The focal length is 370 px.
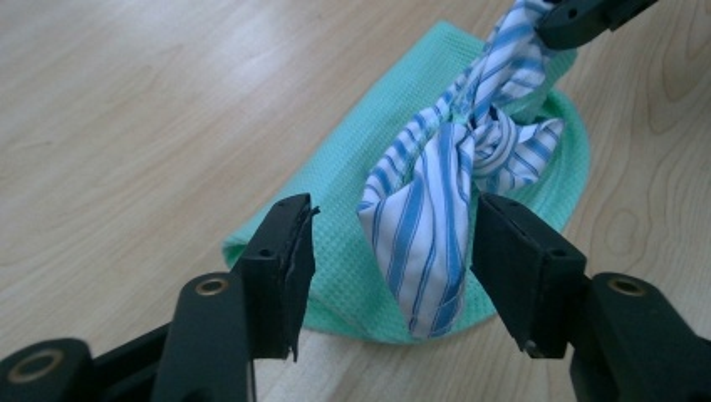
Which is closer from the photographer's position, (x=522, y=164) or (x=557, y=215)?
(x=522, y=164)

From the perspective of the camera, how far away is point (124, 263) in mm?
169

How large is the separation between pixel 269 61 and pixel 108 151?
0.354 feet

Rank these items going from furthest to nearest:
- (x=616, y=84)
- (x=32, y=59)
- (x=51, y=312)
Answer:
(x=32, y=59), (x=616, y=84), (x=51, y=312)

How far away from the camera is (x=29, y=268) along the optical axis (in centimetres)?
17.1

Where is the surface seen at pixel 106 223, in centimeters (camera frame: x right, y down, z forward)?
(-12.5, 1.1, 18.0)

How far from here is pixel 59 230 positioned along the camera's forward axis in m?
0.180

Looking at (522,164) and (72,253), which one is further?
(72,253)

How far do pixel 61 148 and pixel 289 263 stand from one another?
205mm

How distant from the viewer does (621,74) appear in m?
0.209

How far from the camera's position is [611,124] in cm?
19.2

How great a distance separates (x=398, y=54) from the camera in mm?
228

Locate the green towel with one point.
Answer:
[352,210]

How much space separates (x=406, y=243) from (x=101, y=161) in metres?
0.194

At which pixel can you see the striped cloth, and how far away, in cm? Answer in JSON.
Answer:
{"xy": [445, 180], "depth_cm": 8.5}

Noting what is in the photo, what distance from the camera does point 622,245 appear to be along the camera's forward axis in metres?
0.161

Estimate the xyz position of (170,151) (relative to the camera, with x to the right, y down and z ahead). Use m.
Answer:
(-0.103, -0.028, 0.200)

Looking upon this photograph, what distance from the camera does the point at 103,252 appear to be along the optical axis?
0.567ft

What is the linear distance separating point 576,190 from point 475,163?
0.090 m
